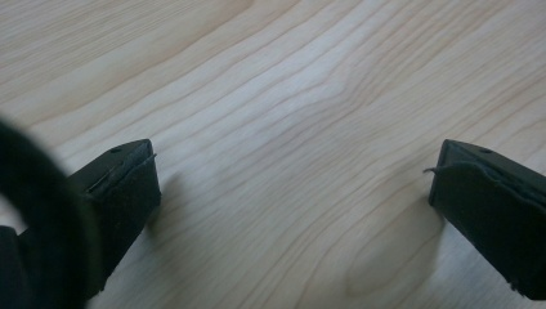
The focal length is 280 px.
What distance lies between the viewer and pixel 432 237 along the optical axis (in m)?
0.092

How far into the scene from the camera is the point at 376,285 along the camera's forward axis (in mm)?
87

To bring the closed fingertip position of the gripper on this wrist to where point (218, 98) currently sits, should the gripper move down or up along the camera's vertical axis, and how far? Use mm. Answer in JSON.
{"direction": "up", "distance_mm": 24}

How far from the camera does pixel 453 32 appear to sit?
126 millimetres

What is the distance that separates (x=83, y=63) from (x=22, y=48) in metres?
0.029

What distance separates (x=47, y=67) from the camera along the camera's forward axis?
0.384 feet

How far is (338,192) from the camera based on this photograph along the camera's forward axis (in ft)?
0.319

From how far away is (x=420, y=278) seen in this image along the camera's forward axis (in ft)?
0.286

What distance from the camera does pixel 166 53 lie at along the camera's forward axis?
12.0cm

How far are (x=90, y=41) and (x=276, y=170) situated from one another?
102 millimetres

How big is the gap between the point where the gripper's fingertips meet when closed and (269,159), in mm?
15

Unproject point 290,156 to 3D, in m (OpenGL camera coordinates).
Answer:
(0.006, -0.001, -0.102)

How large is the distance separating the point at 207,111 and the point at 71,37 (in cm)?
7.5

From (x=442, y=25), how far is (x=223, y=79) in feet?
0.338

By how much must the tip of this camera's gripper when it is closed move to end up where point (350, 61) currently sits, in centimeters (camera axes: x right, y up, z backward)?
(2.3, 4.2, -0.7)

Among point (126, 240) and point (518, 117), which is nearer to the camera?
point (126, 240)

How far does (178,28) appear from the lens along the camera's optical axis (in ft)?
0.413

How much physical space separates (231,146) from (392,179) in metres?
0.059

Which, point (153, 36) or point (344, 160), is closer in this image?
point (344, 160)

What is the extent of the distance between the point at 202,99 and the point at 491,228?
0.100 m

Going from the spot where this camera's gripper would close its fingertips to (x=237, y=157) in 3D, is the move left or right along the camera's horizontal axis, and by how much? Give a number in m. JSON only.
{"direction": "left", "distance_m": 0.023}

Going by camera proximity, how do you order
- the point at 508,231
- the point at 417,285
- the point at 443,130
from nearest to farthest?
the point at 508,231 < the point at 417,285 < the point at 443,130

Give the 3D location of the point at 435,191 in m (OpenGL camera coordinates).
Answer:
(0.053, -0.012, -0.090)

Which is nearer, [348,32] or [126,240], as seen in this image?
[126,240]

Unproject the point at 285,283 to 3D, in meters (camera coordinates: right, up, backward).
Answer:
(0.004, -0.040, -0.087)

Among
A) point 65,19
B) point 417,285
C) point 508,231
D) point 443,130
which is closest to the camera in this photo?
point 508,231

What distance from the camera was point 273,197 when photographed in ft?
0.316
